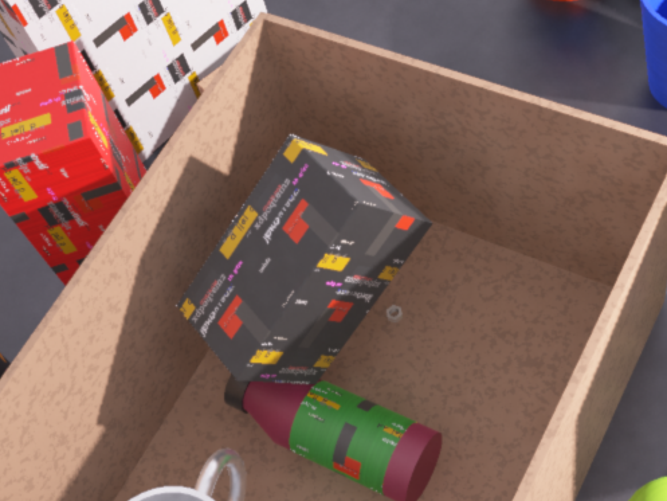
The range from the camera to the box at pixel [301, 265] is 23 inches.
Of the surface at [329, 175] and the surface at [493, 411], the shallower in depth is the surface at [329, 175].
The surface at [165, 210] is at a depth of 25 inches.
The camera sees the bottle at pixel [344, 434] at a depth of 25 inches.
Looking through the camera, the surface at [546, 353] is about 27 inches away.
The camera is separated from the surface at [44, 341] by 22 inches.
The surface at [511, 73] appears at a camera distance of 32 inches.
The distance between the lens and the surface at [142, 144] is 32 inches.
